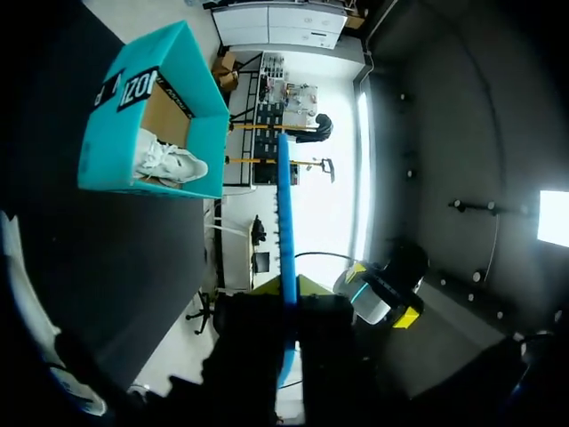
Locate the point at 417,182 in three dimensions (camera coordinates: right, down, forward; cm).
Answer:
(217.2, -44.3, 260.0)

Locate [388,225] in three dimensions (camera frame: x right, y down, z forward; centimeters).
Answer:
(182.3, 29.8, 305.4)

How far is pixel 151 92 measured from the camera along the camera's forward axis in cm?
29.1

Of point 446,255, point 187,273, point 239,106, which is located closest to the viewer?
point 187,273

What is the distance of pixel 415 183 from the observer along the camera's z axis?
104.08 inches

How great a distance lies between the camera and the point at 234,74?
2.186 m

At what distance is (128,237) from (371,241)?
3355mm

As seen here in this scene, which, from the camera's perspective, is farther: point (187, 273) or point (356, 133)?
point (356, 133)

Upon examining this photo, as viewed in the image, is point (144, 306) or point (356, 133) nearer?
point (144, 306)

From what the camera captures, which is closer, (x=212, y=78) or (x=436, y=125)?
(x=212, y=78)

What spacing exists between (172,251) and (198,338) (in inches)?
93.41

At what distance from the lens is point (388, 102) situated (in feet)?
9.154

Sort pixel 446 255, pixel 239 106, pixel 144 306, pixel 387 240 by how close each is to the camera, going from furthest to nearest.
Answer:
pixel 387 240
pixel 239 106
pixel 446 255
pixel 144 306

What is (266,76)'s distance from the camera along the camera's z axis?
2.523 meters

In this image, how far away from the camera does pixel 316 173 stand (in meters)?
3.076

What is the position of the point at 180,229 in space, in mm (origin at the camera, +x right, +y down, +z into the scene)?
(-364, 68, 557)

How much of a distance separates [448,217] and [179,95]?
3.017 metres

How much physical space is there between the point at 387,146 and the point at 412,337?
3.449 m

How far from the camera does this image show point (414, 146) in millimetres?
2570

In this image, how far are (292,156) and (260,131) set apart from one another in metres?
0.700

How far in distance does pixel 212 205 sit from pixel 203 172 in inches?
106.38

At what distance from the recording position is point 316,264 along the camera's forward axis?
3.218m

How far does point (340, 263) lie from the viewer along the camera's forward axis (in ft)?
10.751
